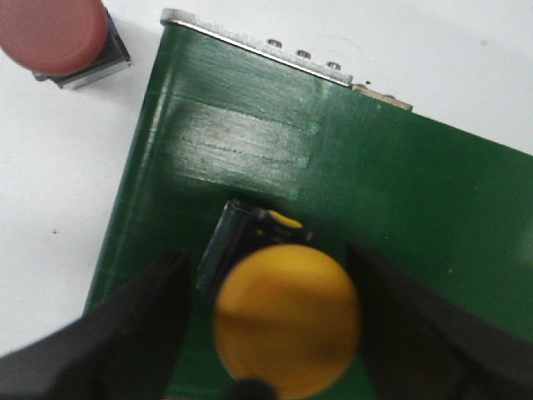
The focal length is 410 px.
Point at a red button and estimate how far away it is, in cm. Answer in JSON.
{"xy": [52, 37], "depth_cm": 14.5}
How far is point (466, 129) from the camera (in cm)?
27.4
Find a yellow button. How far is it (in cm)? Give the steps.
Position in the image: (287, 312)
Opposite edges: (215, 321), (360, 321)
Size in pixels = 360 − 215 = 145 px
Physical size ≈ 4.0 cm
Depth = focal length × physical size / size in pixels = 410 × 4.0 / 145 = 11.3 cm
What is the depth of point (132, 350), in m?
0.077
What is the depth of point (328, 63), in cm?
24.3
